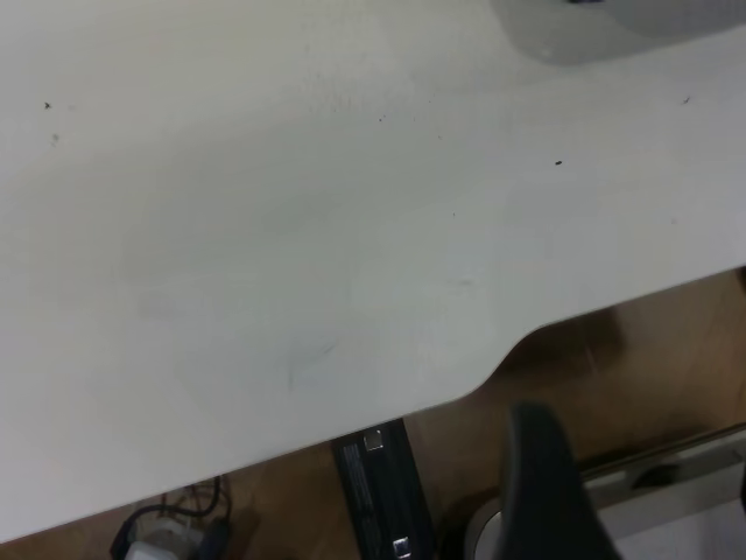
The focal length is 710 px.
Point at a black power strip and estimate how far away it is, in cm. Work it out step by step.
Position in the image: (379, 490)
Opposite edges: (348, 507), (421, 487)
Size in the image = sqrt((421 - 348)**2 + (507 - 487)**2) = 76 px
Real size ~ 11.8 cm
Distance = focal length * real size / size in the image = 710 * 11.8 / 76 = 110.2 cm
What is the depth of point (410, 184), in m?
0.417
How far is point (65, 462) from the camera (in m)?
0.387
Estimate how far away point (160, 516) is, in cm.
116.8
